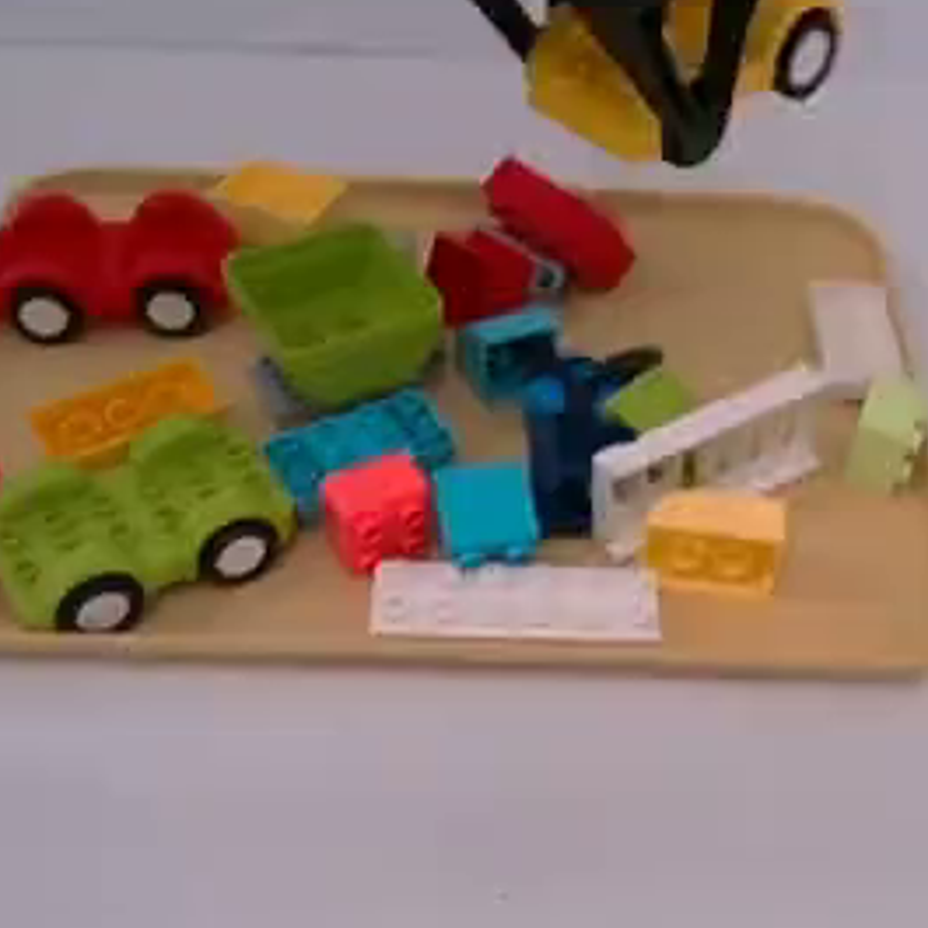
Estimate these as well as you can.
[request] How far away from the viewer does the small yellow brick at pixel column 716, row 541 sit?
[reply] about 47.0 centimeters
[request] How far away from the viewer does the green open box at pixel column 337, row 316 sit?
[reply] about 52.7 centimeters
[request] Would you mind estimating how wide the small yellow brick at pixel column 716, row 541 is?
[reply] about 4.8 centimeters
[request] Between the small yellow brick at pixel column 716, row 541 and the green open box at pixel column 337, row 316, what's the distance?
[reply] about 17.7 centimeters
